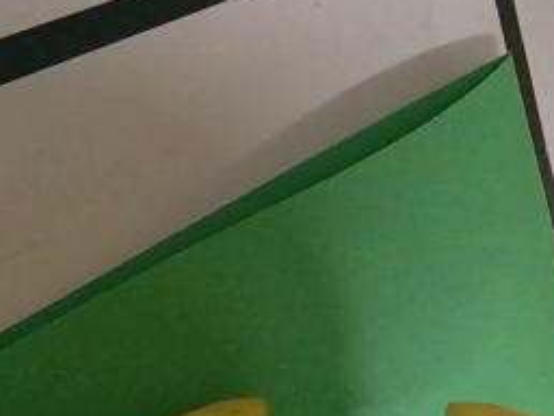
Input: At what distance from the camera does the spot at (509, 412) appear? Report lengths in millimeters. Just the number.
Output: 87
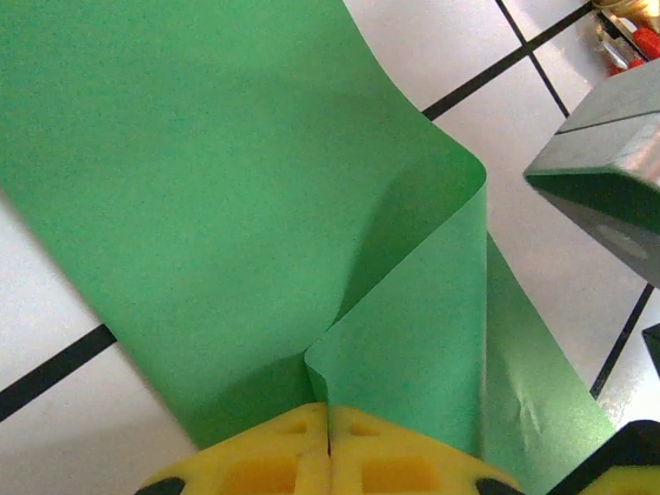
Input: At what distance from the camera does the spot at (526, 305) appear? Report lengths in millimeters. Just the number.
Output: 138
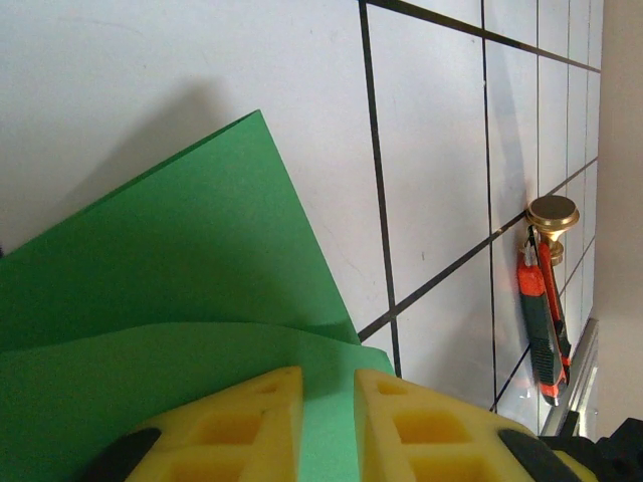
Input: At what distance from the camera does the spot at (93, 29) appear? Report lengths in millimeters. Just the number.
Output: 63
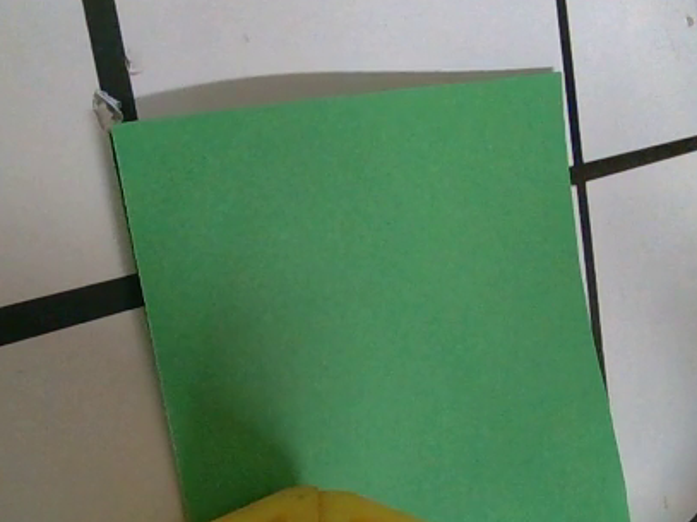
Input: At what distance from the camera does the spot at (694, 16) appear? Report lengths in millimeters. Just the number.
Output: 186
